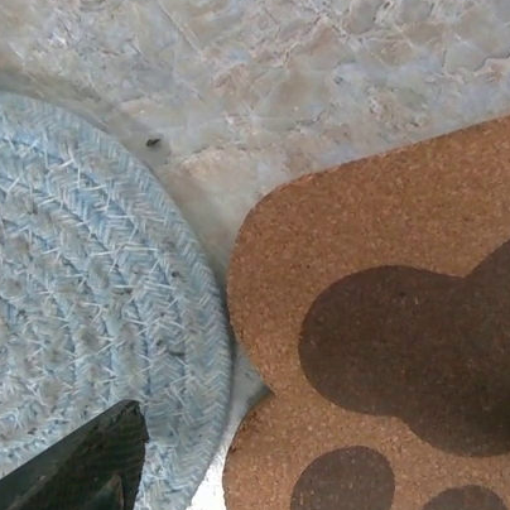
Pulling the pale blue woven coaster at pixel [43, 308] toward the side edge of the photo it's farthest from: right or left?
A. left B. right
B.
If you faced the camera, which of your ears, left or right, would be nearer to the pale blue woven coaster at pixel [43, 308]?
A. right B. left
A.
